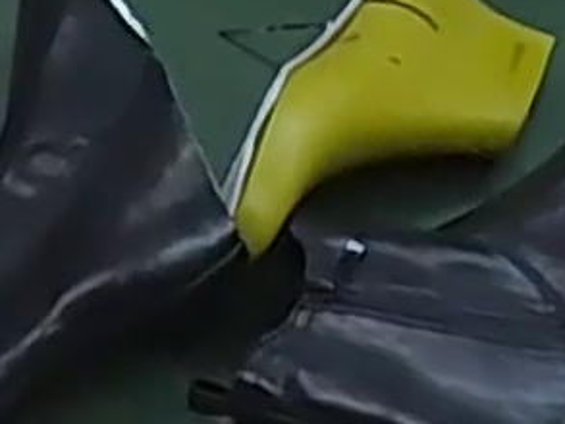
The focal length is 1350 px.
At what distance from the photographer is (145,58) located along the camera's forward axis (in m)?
0.60

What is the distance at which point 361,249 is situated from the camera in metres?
0.58

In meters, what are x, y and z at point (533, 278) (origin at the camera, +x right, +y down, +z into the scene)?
(0.106, 0.028, 0.583)

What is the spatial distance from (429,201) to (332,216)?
65mm

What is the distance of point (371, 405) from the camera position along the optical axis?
0.55 metres

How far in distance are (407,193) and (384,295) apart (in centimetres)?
11.4

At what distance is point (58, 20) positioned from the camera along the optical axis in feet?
2.08

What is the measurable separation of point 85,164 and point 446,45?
0.21 metres

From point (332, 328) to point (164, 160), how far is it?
0.10 metres

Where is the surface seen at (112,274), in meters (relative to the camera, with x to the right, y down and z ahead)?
(-0.068, 0.025, 0.540)

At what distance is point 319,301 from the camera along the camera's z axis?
1.878ft

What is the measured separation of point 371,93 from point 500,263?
4.16 inches

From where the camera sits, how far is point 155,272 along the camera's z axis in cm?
54.0

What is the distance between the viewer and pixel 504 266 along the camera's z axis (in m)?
0.58

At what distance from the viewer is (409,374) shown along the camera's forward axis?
1.804 ft

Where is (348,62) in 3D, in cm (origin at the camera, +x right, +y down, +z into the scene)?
(3.1, -7.1, 64.8)

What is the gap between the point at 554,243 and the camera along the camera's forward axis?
23.03 inches

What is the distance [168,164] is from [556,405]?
187 millimetres
